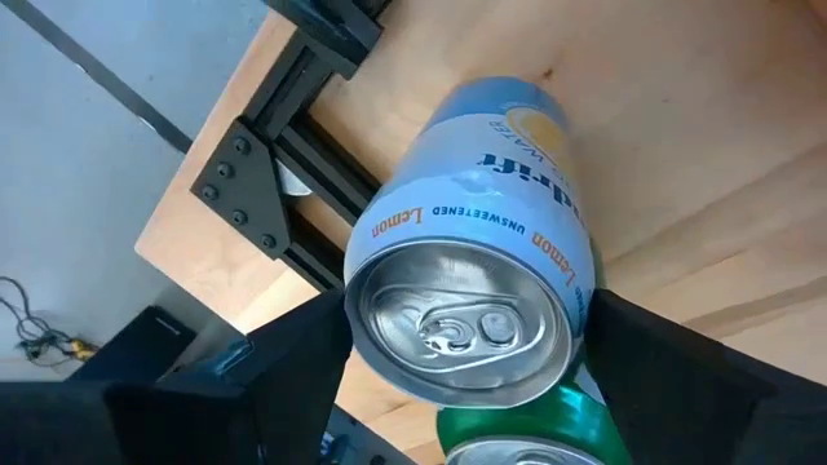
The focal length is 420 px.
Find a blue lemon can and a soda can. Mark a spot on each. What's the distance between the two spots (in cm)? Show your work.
Blue lemon can: at (469, 266), depth ≈ 9.1 cm
Soda can: at (558, 430), depth ≈ 12.8 cm
Offset in the image plane ≈ 6.2 cm
Depth offset = 12.8 − 9.1 = 3.7 cm
Total distance = √(offset in the image plane² + depth offset²) = √(6.2² + 3.7²) = 7.2 cm
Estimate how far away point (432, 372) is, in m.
0.107
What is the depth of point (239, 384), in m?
0.059
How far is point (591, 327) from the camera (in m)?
0.098
